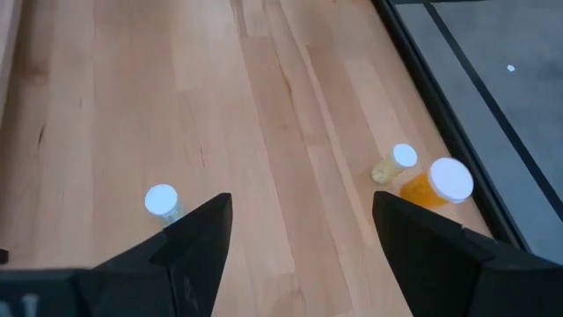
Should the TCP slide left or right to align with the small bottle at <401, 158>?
right

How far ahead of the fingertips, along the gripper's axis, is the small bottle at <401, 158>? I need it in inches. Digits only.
7.0

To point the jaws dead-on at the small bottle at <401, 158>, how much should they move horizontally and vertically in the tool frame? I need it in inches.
right: 4.5, down: 1.9

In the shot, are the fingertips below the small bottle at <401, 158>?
yes

